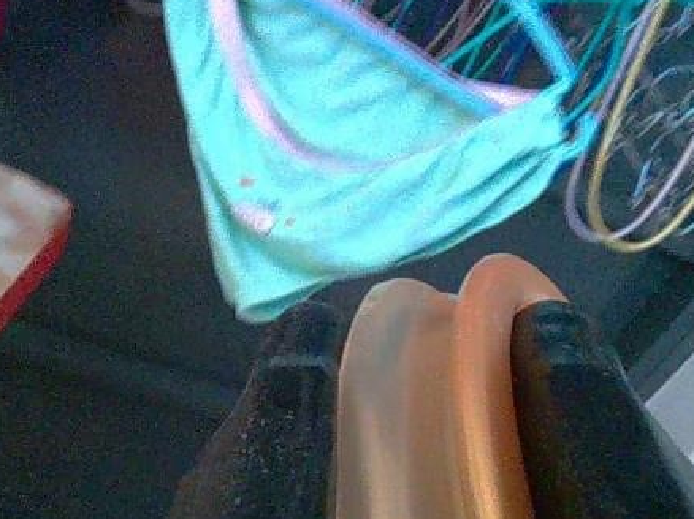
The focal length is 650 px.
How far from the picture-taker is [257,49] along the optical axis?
0.38 metres

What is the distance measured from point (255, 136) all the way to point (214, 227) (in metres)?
0.06

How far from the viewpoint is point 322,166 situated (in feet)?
1.22

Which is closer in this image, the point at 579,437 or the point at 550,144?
the point at 579,437

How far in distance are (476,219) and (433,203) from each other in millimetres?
25

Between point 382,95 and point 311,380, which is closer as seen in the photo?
point 311,380

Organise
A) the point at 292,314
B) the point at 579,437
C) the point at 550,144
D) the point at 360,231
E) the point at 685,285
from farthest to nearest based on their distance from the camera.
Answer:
the point at 685,285
the point at 360,231
the point at 550,144
the point at 292,314
the point at 579,437

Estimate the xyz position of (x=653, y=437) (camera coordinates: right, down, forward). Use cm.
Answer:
(3.1, 1.8, 6.2)

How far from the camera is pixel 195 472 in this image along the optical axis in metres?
0.07

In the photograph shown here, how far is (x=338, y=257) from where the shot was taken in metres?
0.36

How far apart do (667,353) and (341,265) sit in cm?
45.7

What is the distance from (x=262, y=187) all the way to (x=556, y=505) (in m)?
0.33

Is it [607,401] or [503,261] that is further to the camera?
[503,261]

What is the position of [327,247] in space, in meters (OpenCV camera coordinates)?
(-0.011, -0.006, 0.366)

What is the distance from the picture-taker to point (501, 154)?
0.34 metres

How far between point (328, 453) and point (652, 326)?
26.00 inches

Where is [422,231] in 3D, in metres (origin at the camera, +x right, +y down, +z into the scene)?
(0.042, -0.015, 0.357)

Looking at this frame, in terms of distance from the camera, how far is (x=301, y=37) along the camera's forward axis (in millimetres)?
379

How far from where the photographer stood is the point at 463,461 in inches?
2.79

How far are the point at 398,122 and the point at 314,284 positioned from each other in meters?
0.10

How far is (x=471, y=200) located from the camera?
345mm

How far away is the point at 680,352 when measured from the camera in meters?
0.66

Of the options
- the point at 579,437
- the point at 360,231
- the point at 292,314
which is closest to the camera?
the point at 579,437
